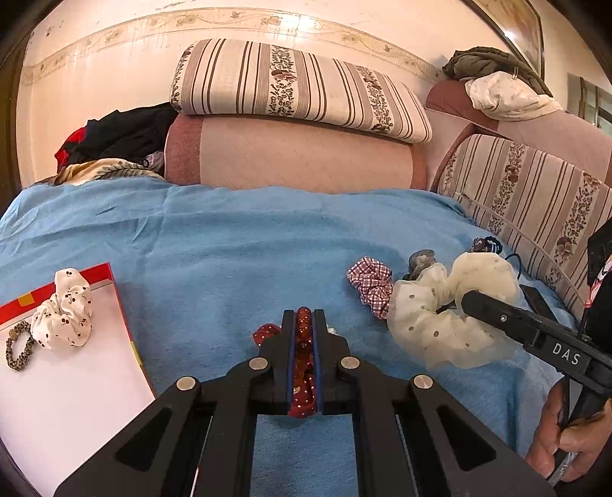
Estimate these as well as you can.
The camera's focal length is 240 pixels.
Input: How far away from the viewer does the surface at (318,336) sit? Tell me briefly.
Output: The camera is separated from the surface at (318,336) by 9.4cm.
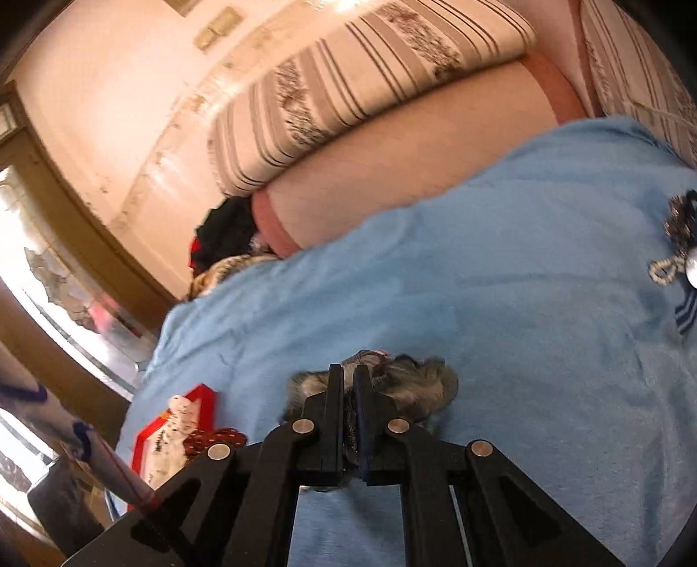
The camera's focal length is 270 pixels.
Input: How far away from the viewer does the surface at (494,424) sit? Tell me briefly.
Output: The camera is separated from the surface at (494,424) by 15.1cm.
